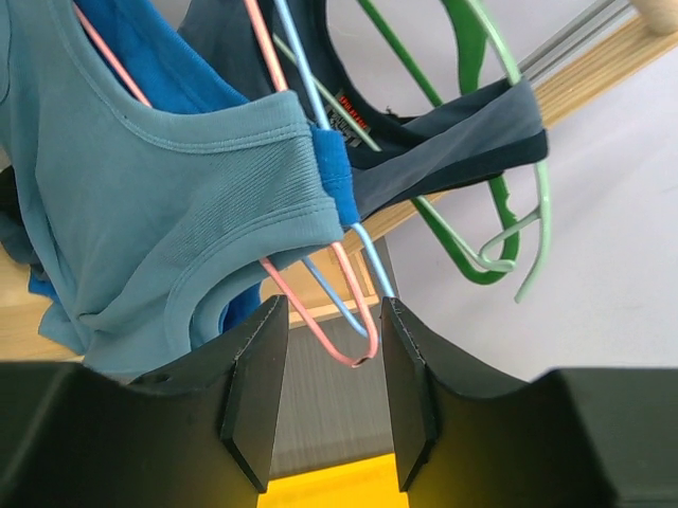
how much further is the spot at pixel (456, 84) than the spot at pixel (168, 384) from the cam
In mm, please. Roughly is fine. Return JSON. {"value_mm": 615}
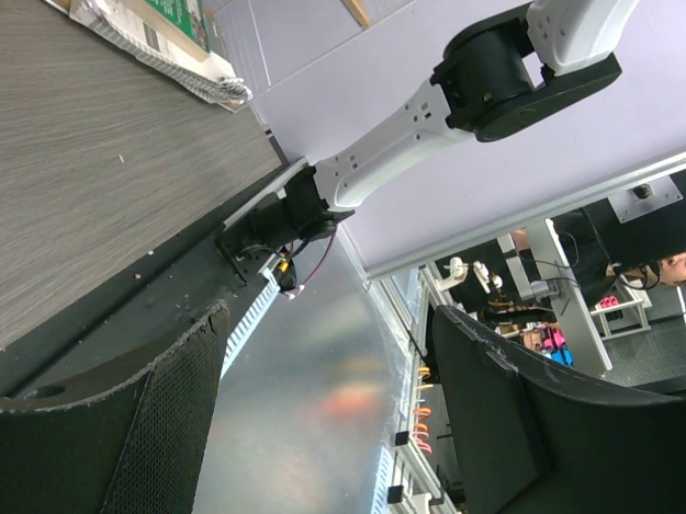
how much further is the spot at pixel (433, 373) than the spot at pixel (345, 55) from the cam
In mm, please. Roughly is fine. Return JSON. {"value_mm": 339}
